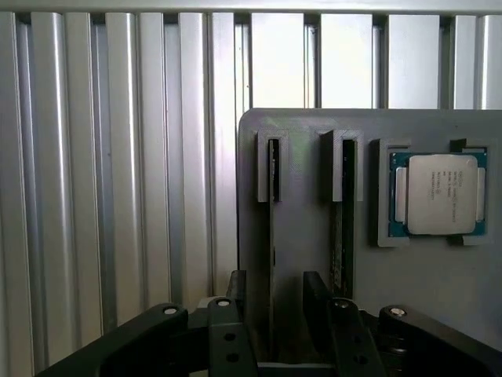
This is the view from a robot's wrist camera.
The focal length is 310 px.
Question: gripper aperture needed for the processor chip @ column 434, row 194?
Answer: approximately 0.051 m

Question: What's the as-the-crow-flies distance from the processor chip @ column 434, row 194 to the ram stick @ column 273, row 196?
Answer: approximately 0.086 m

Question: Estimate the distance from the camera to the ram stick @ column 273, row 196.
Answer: approximately 0.153 m

